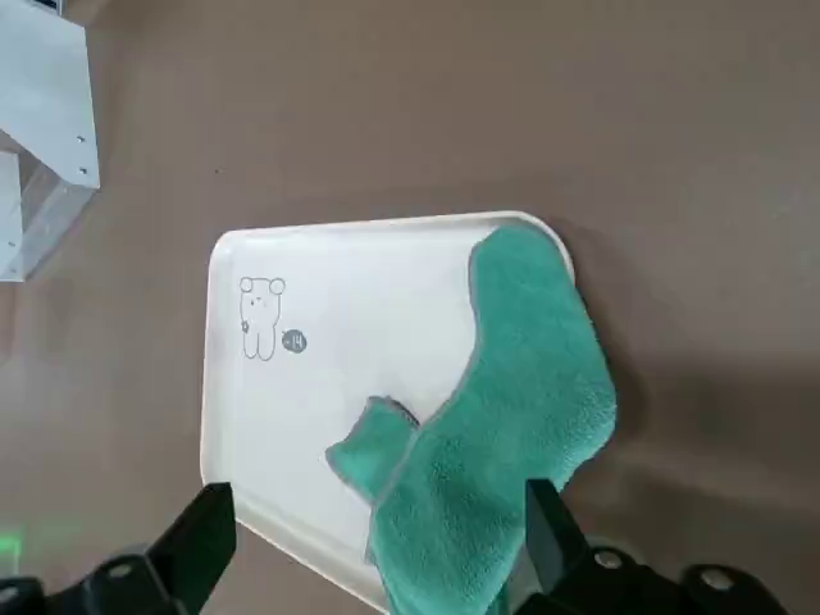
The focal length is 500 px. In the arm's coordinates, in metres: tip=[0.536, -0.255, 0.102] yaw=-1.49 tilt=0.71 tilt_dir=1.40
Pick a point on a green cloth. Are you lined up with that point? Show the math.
Green cloth: pixel (514, 422)
Going straight down, the gripper lands at: (499, 443)
Gap right in the image: about 0.007 m
Gap up in the image: about 0.009 m
Image right, in the arm's axes = (cos(yaw), sin(yaw)) = (cos(-1.49), sin(-1.49)) = (0.081, -0.997)
Image up, in the arm's axes = (-sin(yaw), cos(yaw)) = (0.997, 0.081)
Move = gap right * image right + gap up * image up = 0.007 * (0.081, -0.997) + 0.009 * (0.997, 0.081) = (0.010, -0.006) m
New position = tip + move = (0.536, -0.255) + (0.010, -0.006) = (0.546, -0.261) m
Length of the move = sqrt(0.010^2 + (-0.006)^2) = 0.012 m
Lined up (within 0.02 m)? 0.012 < 0.02, so yes
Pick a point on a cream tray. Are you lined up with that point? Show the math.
Cream tray: pixel (315, 373)
Going straight down, the gripper lands at: (499, 443)
Gap right in the image: about -0.158 m
Gap up in the image: about 0.020 m
Image right, in the arm's axes = (cos(yaw), sin(yaw)) = (cos(-1.49), sin(-1.49)) = (0.081, -0.997)
Image up, in the arm's axes = (-sin(yaw), cos(yaw)) = (0.997, 0.081)
Move = gap right * image right + gap up * image up = -0.158 * (0.081, -0.997) + 0.020 * (0.997, 0.081) = (0.007, 0.159) m
New position = tip + move = (0.536, -0.255) + (0.007, 0.159) = (0.543, -0.096) m
Length of the move = sqrt(0.007^2 + 0.159^2) = 0.159 m
Lined up (within 0.02 m)? 0.159 >= 0.02, so no
